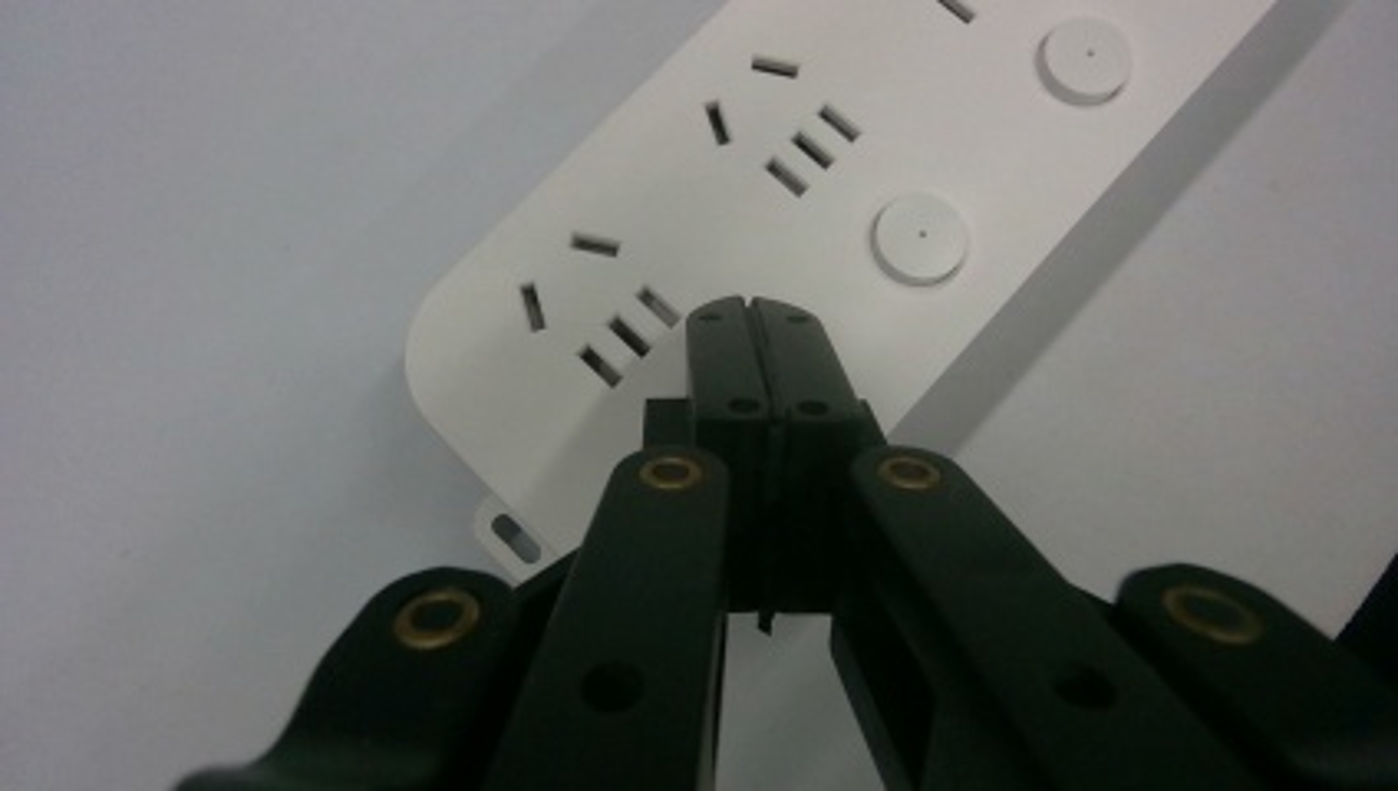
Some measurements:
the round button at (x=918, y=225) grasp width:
0.015 m.
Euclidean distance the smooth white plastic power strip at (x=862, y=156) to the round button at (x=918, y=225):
0.015 m.
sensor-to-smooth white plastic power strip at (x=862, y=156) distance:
0.115 m.
